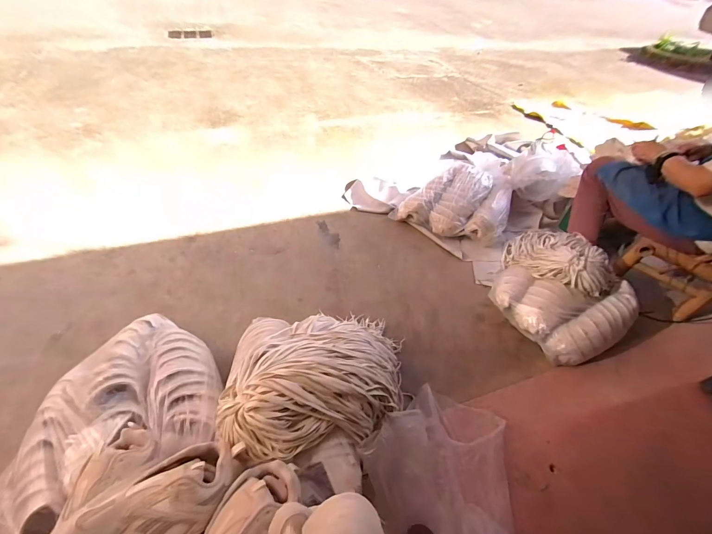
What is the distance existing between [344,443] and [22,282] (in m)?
1.258

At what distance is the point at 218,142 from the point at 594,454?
7.546ft

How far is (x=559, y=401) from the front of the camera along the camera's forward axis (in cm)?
100.6

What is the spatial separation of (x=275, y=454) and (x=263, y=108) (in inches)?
97.99

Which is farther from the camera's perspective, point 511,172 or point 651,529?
point 511,172

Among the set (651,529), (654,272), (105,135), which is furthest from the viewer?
(105,135)

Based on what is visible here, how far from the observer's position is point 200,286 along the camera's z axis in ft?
3.871

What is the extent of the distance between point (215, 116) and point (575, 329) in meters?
2.469

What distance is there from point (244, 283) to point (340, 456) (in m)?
0.737

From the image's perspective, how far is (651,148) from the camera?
3.959 feet

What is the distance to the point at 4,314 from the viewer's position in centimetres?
102.0

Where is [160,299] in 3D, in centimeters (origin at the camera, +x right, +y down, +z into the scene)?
(-69.5, 11.6, 113.8)

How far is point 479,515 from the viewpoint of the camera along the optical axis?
70.3 centimetres

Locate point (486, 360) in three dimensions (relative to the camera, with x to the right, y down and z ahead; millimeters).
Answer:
(427, 307, 1053)

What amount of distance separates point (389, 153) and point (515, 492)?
74.35 inches

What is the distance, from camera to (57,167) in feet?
5.782

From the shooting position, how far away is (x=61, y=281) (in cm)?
114.1

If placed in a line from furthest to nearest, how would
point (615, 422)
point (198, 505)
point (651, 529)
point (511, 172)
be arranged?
point (511, 172) > point (615, 422) > point (651, 529) > point (198, 505)

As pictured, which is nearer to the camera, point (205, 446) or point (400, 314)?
point (205, 446)

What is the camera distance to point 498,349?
1.076 metres

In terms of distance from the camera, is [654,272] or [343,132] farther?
[343,132]

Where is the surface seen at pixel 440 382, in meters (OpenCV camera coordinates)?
(0.269, 0.368, 1.018)

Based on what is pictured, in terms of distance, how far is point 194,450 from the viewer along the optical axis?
22.38 inches
